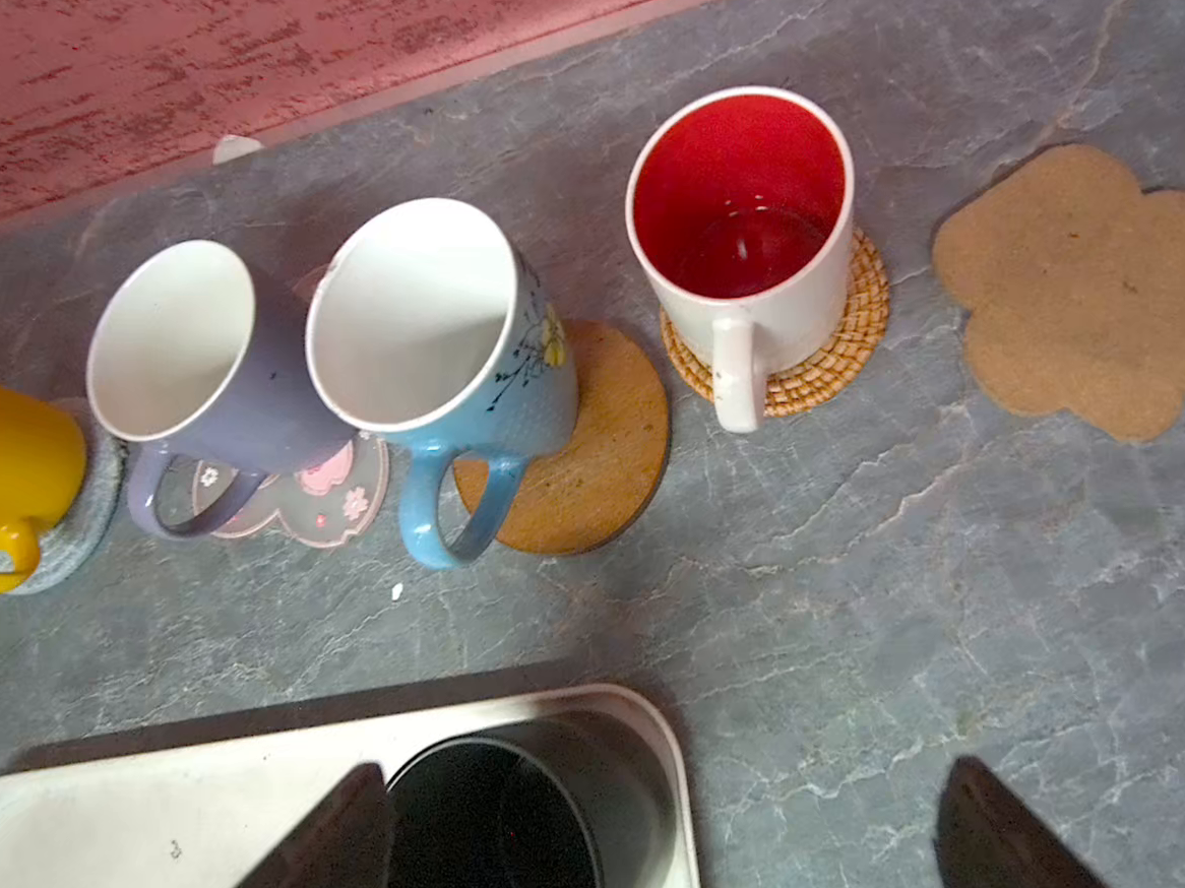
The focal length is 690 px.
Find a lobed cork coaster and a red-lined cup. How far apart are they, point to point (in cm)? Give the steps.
Lobed cork coaster: pixel (1096, 274), depth ≈ 29.3 cm
Red-lined cup: pixel (743, 173), depth ≈ 30.1 cm
Offset in the image plane ≈ 15.6 cm
Depth offset = 30.1 - 29.3 = 0.8 cm
Straight-line distance = sqrt(offset in the image plane^2 + depth offset^2) = sqrt(15.6^2 + 0.8^2) = 15.6 cm
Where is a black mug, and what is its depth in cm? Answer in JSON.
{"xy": [534, 808], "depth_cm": 28.4}
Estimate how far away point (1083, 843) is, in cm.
24.7
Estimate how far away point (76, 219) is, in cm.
47.0
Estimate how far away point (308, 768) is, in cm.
32.0
